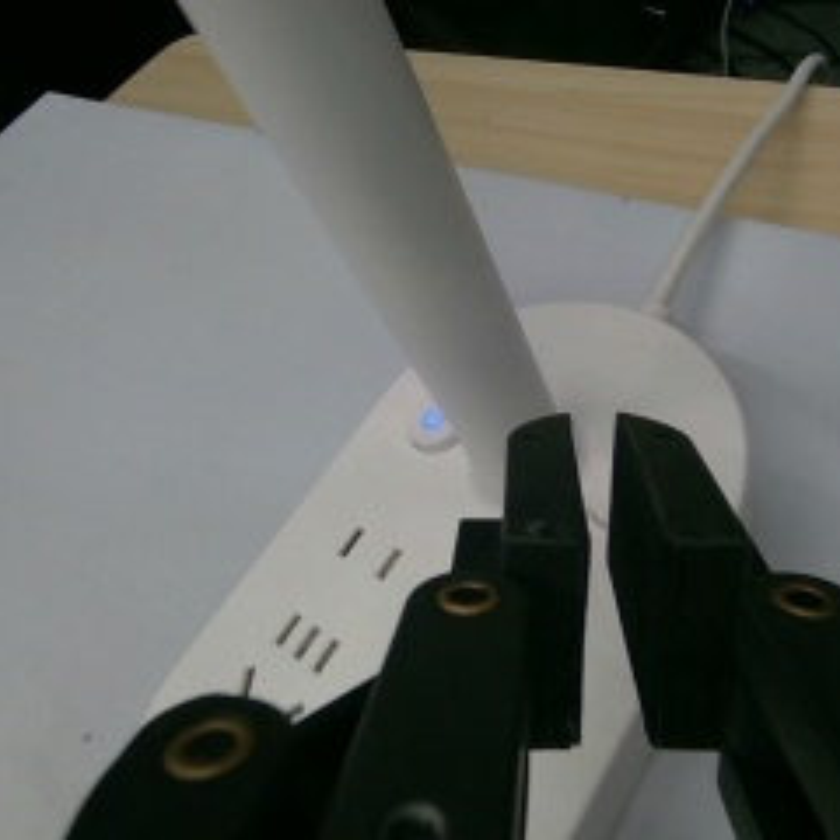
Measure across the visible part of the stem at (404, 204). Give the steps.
True span: about 2.1 cm
Endpoints: (337, 246), (456, 173)
Span in pixels = sqrt((456 - 337)^2 + (246 - 173)^2) = 140 px
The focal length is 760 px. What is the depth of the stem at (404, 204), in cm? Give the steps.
Depth = focal length * true span / span in pixels = 760 * 2.1 / 140 = 11.4 cm
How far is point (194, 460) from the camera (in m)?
0.254
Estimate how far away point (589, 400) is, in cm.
18.4
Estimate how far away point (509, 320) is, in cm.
13.7
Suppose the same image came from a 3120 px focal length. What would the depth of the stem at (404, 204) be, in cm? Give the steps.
Depth = focal length * true span / span in pixels = 3120 * 2.1 / 140 = 46.8 cm
